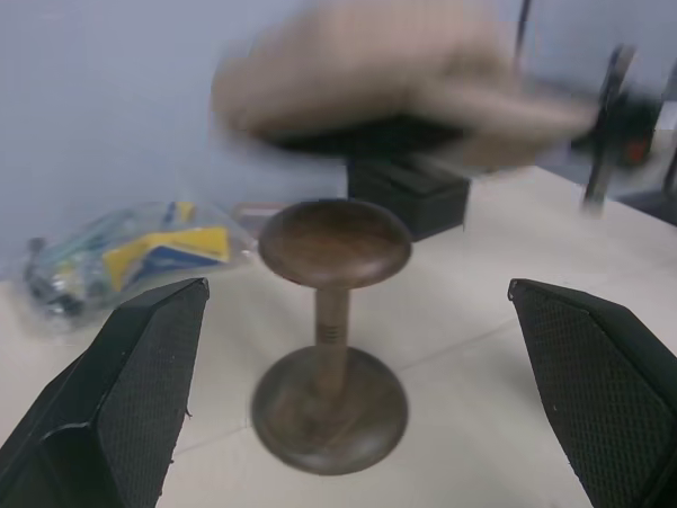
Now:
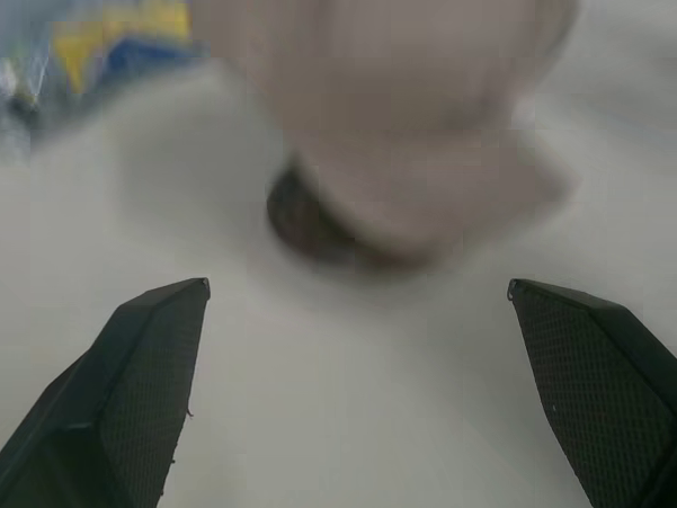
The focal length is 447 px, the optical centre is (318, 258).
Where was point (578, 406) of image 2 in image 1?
on the gripper
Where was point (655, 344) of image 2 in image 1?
on the gripper
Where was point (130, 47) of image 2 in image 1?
[161, 256]
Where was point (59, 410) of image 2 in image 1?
on the gripper
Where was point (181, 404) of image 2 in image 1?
on the gripper
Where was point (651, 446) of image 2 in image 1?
on the gripper
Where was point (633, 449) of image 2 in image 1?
on the gripper
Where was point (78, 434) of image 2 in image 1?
on the gripper
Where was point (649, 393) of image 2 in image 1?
on the gripper
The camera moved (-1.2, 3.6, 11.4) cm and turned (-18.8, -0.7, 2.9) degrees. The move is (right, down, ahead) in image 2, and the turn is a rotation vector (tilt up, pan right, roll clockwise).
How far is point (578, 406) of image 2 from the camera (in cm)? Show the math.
Same point in image 1: it moves with the camera, so can't triangulate
Depth by eye ≈ 7.7 cm
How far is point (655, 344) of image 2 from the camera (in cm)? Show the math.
Same point in image 1: it moves with the camera, so can't triangulate
Depth by eye ≈ 6.9 cm
